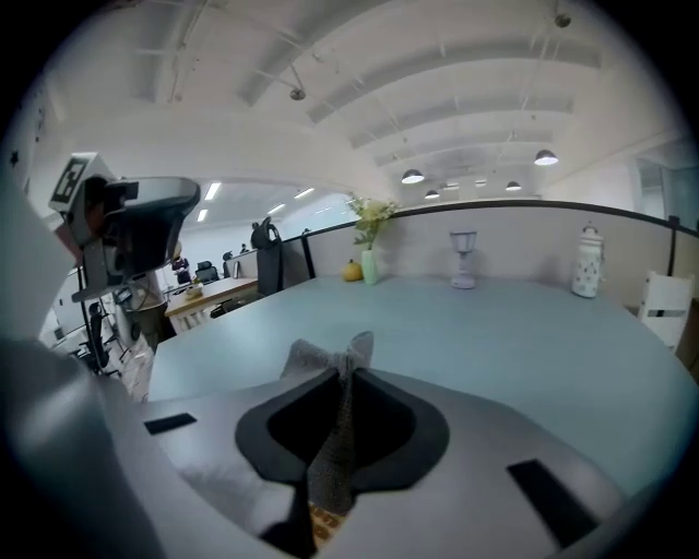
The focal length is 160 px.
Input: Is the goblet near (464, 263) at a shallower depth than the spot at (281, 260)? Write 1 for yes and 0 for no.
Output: 1
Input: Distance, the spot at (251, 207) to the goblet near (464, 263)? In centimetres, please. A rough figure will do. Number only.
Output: 609
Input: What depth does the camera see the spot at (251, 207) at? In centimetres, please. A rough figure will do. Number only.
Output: 469
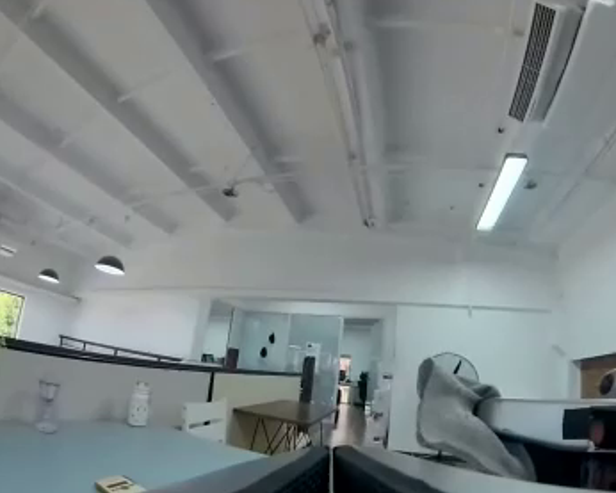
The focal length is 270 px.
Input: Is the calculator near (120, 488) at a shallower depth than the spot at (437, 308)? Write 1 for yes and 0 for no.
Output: 1
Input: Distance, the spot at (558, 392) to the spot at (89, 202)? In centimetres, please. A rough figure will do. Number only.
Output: 811
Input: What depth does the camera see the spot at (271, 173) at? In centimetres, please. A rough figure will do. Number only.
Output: 368
